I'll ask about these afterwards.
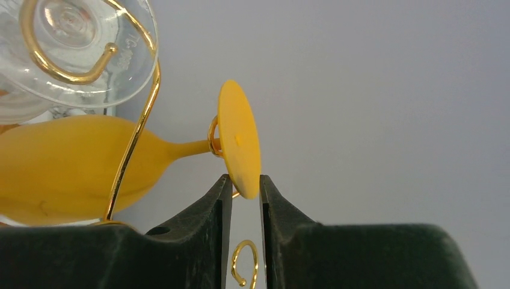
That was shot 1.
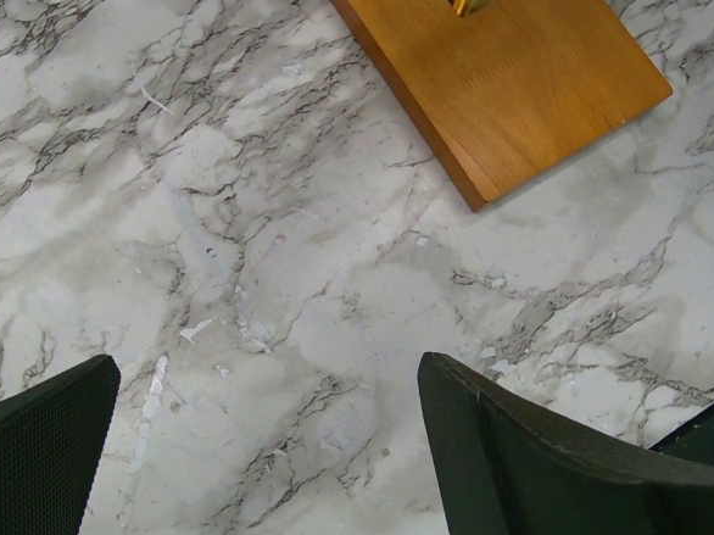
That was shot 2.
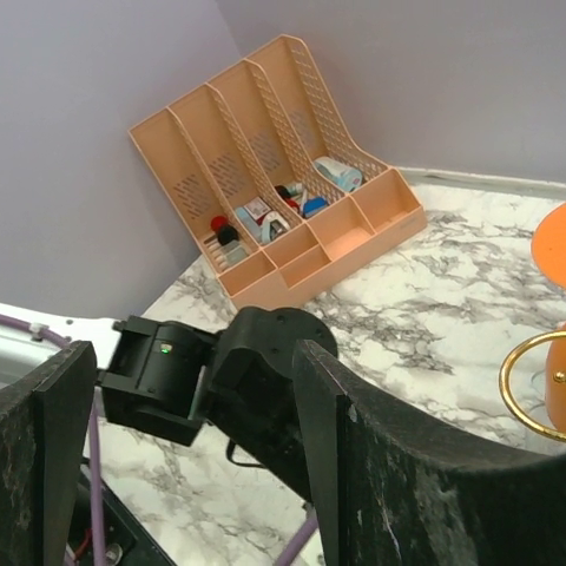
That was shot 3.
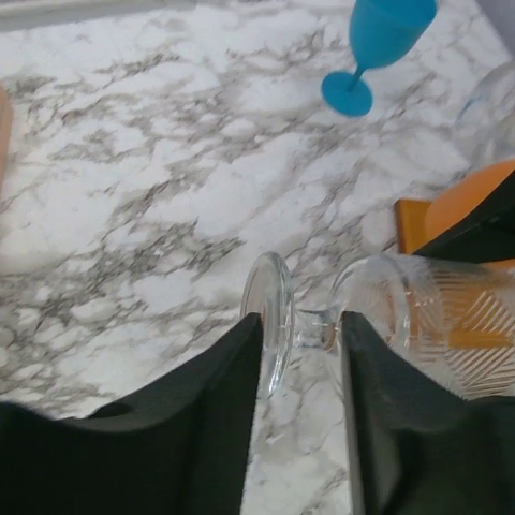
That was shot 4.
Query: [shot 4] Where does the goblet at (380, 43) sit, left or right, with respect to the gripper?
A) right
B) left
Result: A
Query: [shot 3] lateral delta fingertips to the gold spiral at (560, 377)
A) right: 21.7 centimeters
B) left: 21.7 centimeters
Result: A
